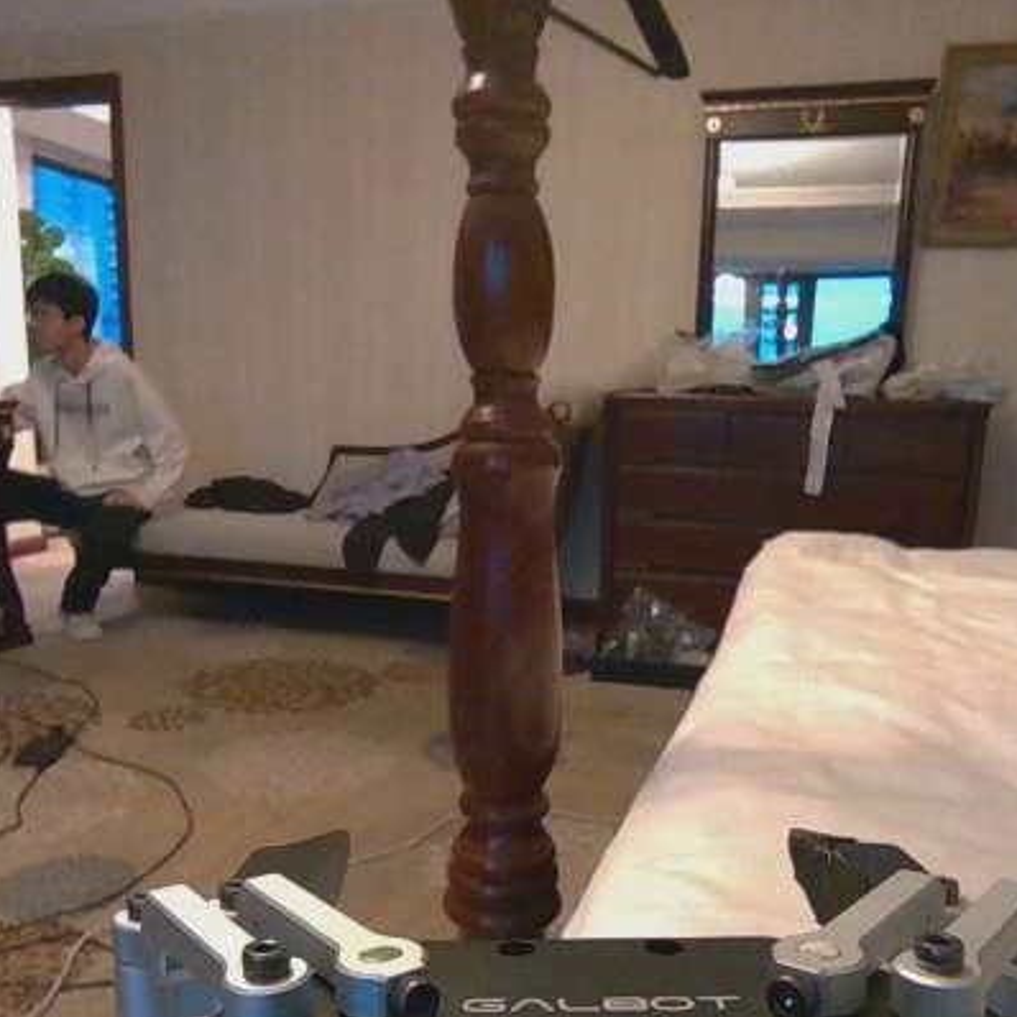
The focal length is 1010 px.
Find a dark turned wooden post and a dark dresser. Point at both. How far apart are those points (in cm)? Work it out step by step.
Dark turned wooden post: at (507, 606), depth ~ 81.1 cm
Dark dresser: at (701, 468), depth ~ 327.2 cm
Difference across the image ~ 79.0 cm
Depth difference = 327.2 - 81.1 = 246.1 cm
Total distance = sqrt(difference across the image**2 + depth difference**2) = sqrt(79.0**2 + 246.1**2) = 258.5 cm
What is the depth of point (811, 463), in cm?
314.3
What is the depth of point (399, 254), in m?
3.915
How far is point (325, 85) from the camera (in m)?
3.860
